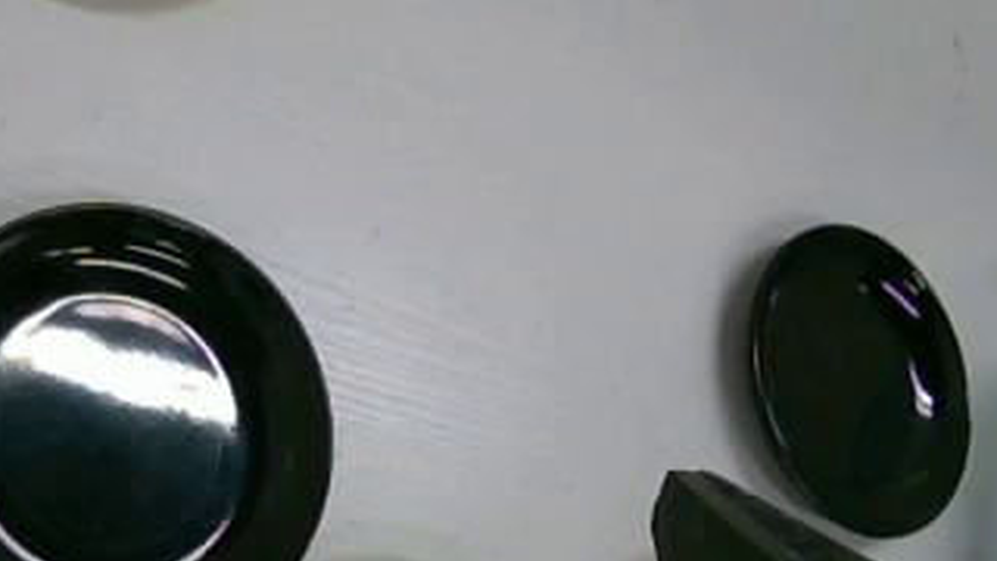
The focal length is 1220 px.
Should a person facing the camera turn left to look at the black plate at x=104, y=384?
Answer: no
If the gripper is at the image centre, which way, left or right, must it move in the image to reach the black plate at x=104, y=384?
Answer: left
